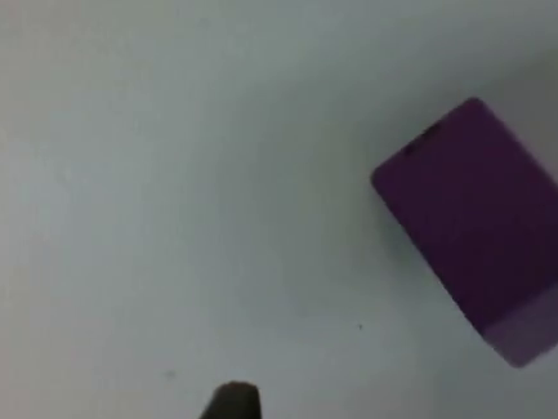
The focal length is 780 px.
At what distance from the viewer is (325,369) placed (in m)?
0.190

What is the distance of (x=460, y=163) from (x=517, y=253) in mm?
22

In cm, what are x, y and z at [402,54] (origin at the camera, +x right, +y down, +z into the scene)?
(2.7, -3.4, 17.1)

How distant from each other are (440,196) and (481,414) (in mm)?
67

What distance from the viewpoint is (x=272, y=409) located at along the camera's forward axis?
0.631 feet

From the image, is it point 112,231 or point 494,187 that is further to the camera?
point 112,231

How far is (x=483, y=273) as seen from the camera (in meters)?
0.151

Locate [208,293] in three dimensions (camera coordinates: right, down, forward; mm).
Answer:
(-17, 20, 183)

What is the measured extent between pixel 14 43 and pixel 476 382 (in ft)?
0.432

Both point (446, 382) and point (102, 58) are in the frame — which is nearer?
point (102, 58)

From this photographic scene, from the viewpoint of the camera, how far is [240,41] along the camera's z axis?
0.168 metres

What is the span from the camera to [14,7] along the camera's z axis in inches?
6.49

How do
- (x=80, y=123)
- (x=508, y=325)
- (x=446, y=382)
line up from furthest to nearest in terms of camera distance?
(x=446, y=382) → (x=80, y=123) → (x=508, y=325)

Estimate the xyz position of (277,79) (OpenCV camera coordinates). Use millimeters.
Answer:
(0, -28, 171)

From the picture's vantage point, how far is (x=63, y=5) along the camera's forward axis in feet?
0.542

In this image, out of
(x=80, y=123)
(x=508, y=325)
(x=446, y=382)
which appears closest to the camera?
(x=508, y=325)

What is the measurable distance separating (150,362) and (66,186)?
1.83 inches

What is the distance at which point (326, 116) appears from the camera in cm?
17.3

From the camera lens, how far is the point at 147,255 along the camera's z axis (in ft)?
0.591

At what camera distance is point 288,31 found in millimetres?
168

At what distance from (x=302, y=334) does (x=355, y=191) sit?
37mm

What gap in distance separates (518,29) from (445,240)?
5.1cm

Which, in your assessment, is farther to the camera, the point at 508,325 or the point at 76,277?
the point at 76,277
